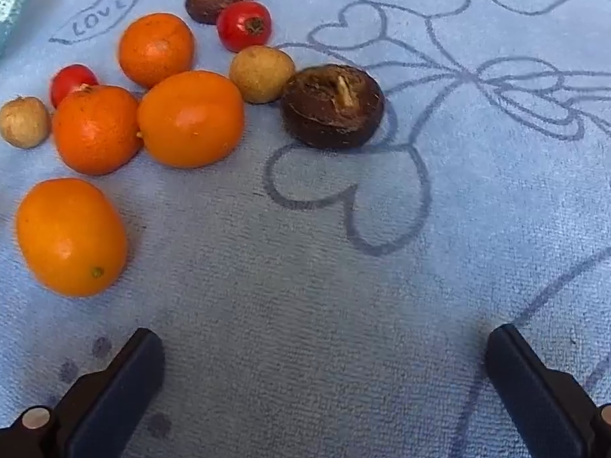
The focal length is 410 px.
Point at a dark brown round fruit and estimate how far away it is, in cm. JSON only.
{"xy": [332, 106], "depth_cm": 14.6}
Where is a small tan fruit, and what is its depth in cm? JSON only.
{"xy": [25, 115], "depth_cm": 15.3}
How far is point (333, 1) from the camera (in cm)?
22.8
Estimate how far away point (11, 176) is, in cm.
15.5
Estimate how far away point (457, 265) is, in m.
0.129
